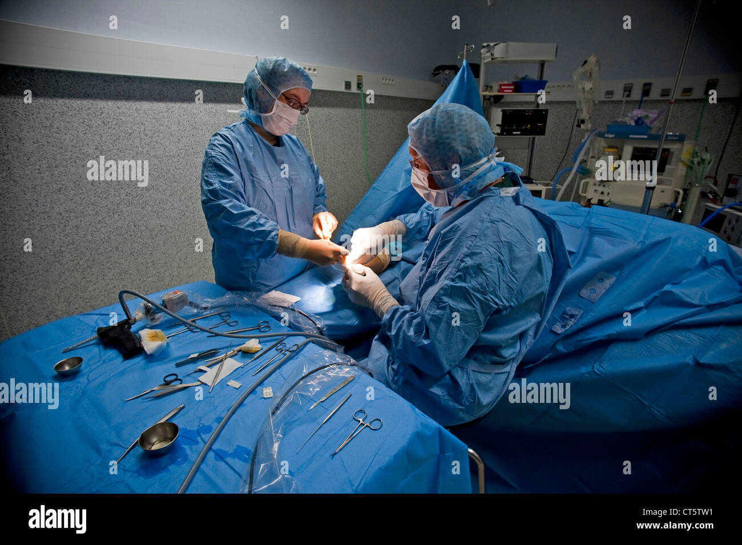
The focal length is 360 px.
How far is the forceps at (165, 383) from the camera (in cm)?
88.9
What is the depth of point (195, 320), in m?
1.200
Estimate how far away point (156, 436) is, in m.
0.729
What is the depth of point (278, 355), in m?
1.028
